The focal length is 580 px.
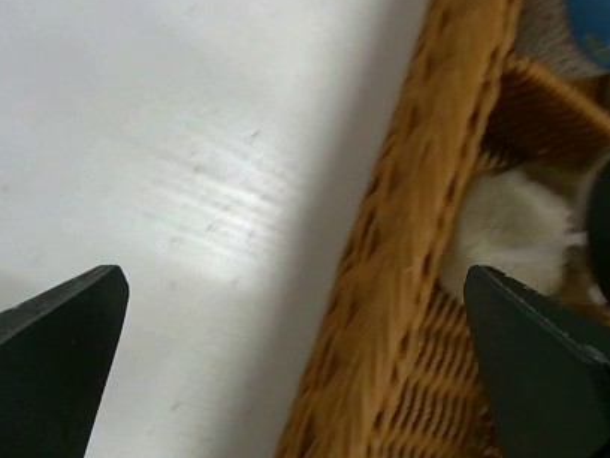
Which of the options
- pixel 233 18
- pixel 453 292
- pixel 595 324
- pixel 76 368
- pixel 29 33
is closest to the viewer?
pixel 595 324

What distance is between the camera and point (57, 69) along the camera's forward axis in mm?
208

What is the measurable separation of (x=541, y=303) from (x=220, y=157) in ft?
0.494

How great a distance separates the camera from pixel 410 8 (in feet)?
0.890

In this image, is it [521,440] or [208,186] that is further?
[208,186]

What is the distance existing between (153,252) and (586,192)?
15.3cm

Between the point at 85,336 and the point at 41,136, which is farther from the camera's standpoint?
the point at 41,136

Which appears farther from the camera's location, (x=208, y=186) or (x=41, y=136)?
(x=208, y=186)

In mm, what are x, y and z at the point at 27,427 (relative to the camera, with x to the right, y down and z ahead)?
(-49, 35, 103)

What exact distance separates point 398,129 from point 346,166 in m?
0.028

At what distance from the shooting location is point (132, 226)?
217 mm

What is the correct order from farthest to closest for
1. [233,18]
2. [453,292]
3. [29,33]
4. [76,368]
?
[453,292] > [233,18] > [29,33] > [76,368]

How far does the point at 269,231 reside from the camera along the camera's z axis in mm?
240

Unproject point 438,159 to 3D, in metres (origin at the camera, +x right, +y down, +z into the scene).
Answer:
(0.047, -0.025, 0.204)

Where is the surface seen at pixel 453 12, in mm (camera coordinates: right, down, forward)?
(63, -92, 244)

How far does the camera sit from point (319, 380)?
0.746 feet

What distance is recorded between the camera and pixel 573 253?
0.193 meters

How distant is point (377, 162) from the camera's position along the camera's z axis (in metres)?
0.256

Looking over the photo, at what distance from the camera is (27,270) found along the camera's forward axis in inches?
7.97

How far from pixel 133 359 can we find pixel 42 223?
0.059m

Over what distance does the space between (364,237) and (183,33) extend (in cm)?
10.8

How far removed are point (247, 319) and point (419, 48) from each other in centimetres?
14.3

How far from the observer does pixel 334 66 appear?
10.00 inches
